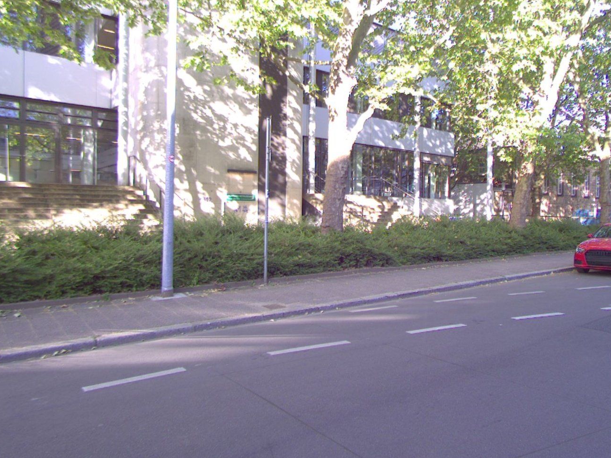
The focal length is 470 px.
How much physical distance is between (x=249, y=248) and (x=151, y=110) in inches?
366

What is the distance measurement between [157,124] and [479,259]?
11.7m

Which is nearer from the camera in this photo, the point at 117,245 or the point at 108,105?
the point at 117,245

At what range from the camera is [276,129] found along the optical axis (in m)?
19.1

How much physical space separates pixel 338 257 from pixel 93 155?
13480mm

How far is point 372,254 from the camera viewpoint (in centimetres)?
1164

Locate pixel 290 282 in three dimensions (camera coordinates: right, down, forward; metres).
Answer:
(-0.29, 1.04, 9.51)

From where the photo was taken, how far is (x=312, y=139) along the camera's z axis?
70.0 feet

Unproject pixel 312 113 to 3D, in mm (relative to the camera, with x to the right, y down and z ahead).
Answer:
(318, -5082, 21313)

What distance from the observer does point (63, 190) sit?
15006mm

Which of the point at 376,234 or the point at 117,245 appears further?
the point at 376,234

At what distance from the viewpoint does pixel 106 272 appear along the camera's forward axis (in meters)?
7.93

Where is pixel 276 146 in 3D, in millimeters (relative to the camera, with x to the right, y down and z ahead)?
(-1166, -3225, 19108)

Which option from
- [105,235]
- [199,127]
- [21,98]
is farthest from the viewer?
[21,98]

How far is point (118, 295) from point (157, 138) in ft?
32.7

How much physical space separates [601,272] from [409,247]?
5.28m

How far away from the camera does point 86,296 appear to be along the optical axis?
24.9 ft

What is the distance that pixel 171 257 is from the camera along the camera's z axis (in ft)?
26.6

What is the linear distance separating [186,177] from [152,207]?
6.07ft

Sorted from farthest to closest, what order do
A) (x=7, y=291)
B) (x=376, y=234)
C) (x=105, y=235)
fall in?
(x=376, y=234) → (x=105, y=235) → (x=7, y=291)

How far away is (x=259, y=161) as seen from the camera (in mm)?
18695

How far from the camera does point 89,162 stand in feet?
67.0
